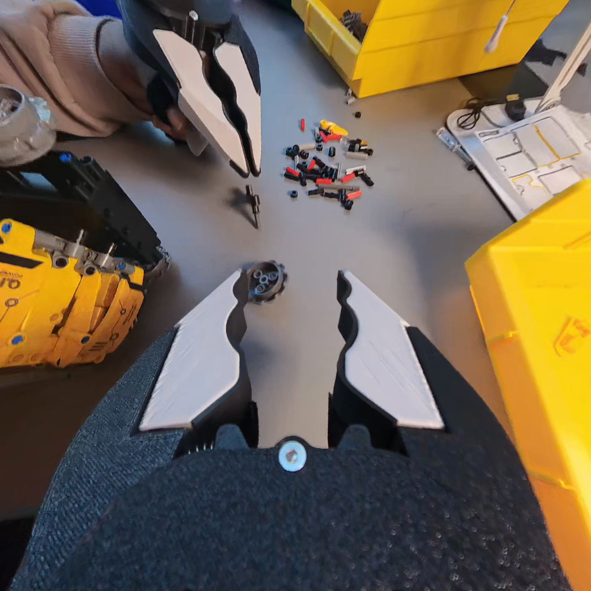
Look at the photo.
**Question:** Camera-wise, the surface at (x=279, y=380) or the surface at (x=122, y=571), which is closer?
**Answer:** surface at (x=122, y=571)

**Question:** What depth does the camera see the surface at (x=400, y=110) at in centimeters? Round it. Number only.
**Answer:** 31

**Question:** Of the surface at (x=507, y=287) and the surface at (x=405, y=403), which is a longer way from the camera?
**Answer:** surface at (x=507, y=287)

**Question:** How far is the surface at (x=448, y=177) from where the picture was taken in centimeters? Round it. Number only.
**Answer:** 27

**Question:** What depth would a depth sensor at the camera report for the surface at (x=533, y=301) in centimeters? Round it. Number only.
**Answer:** 21

